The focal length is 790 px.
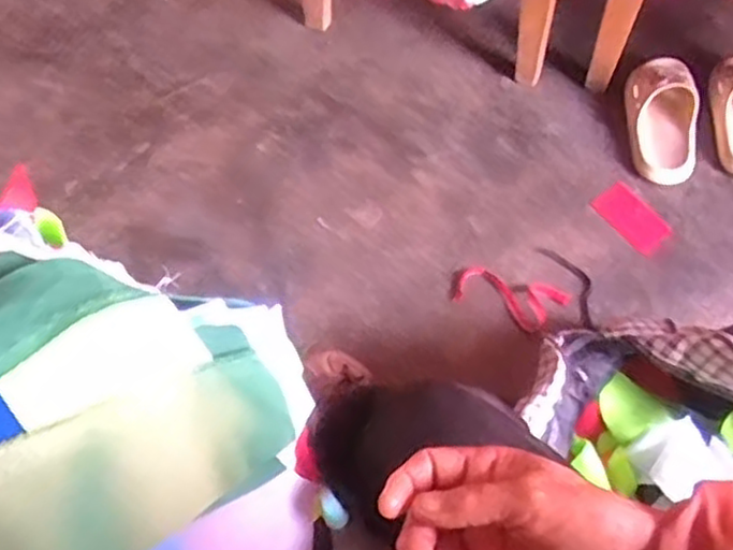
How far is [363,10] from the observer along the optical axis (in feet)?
4.07

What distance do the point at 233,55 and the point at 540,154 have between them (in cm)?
49.2

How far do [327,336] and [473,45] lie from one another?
1.765ft

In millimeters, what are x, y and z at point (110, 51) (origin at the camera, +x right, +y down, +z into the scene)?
(-395, -346, 1245)

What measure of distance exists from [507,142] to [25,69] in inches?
28.74

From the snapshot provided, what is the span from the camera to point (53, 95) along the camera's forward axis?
1.19m

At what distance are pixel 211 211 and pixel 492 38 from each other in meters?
0.50

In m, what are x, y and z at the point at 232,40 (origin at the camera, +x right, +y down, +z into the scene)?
(-0.206, -0.362, 1.233)

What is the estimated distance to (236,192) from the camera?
108.3 centimetres

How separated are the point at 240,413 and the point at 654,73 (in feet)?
3.03

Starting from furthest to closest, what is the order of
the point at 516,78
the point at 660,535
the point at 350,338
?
the point at 516,78, the point at 350,338, the point at 660,535

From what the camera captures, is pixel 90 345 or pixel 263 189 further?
pixel 263 189

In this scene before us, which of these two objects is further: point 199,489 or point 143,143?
point 143,143

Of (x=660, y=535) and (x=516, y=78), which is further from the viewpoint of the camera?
(x=516, y=78)

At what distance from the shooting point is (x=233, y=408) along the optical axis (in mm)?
382

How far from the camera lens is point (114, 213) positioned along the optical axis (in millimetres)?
1082

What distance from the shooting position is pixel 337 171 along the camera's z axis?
1.10m

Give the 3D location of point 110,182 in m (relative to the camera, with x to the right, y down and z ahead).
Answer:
(-0.349, -0.127, 1.100)

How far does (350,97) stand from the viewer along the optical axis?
1.17 metres

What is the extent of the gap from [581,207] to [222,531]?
0.79 metres

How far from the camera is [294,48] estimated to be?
47.84 inches

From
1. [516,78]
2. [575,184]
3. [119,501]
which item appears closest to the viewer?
[119,501]

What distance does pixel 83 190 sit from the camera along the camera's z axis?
1099 mm
